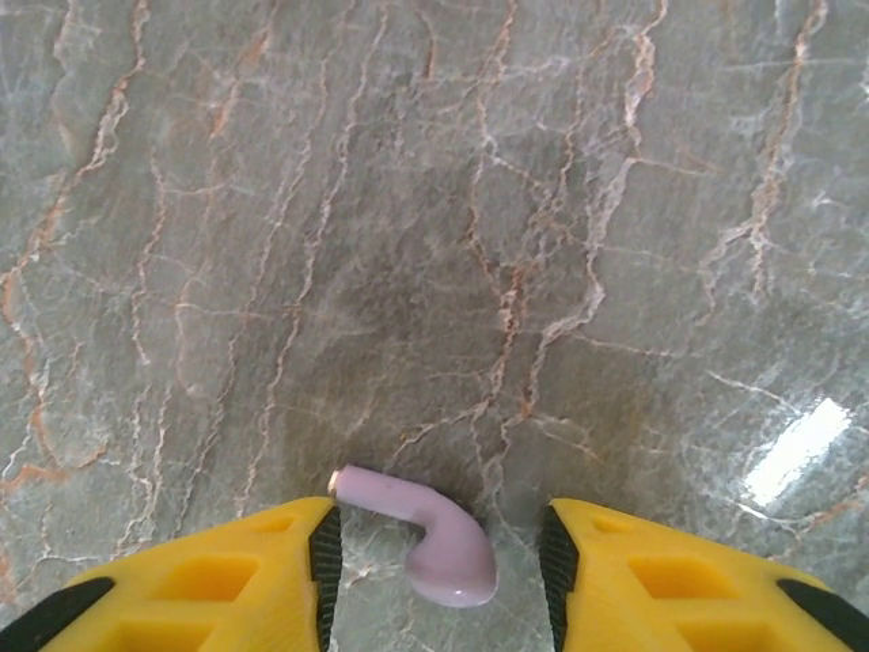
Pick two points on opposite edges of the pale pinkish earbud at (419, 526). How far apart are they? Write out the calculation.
True size ≈ 3.0 cm
Edges: (372, 471), (485, 601)
Size in pixels = sqrt((485 - 372)^2 + (601 - 471)^2) = 172 px
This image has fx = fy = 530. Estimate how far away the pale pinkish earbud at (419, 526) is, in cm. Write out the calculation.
Distance = focal length * true size / size in pixels = 530 * 3.0 / 172 = 9.2 cm
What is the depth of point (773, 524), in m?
0.089
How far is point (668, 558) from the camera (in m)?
0.070
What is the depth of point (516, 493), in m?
0.093
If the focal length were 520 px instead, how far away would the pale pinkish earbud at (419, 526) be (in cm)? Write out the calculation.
Distance = focal length * true size / size in pixels = 520 * 3.0 / 172 = 9.1 cm
